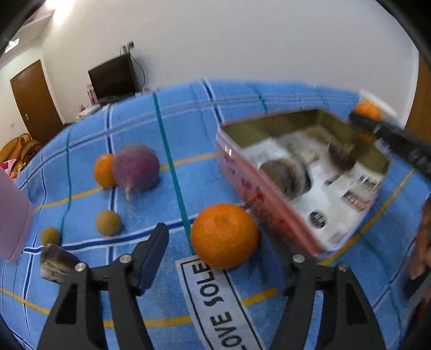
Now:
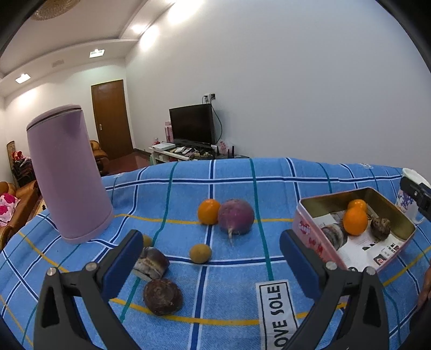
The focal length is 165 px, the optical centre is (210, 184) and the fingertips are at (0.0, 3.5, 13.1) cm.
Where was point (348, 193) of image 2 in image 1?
[292, 113]
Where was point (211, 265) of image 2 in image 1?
[118, 243]
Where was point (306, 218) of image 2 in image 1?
[231, 151]
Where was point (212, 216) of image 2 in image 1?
[109, 175]
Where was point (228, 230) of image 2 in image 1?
[125, 190]
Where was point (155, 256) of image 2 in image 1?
[55, 254]
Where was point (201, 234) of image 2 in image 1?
[104, 202]
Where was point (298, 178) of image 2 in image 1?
[219, 102]
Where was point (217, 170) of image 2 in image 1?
[114, 117]
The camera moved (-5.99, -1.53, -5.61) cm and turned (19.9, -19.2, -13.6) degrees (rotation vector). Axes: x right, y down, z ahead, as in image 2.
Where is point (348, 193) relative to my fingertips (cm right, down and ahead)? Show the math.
Match in image 1: (292, 113)
Lens distortion: too large to triangulate
Depth by eye ≈ 21.5 cm
Right of the camera ≈ 24.2 cm
Down from the camera ≈ 1.7 cm
Offset = (right, down, depth) - fingertips = (24.2, 1.7, 21.5) - (0.0, 3.5, 13.1) = (24.2, -1.8, 8.4) cm
Between the fingers? no
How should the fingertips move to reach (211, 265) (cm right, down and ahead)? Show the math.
Match in image 1: (118, 243)
Lens distortion: too large to triangulate
Depth by eye ≈ 18.4 cm
Right of the camera ≈ 0.1 cm
Down from the camera ≈ 9.9 cm
Offset = (right, down, depth) - fingertips = (0.1, 9.9, 18.4) - (0.0, 3.5, 13.1) = (0.1, 6.4, 5.3) cm
Between the fingers? no
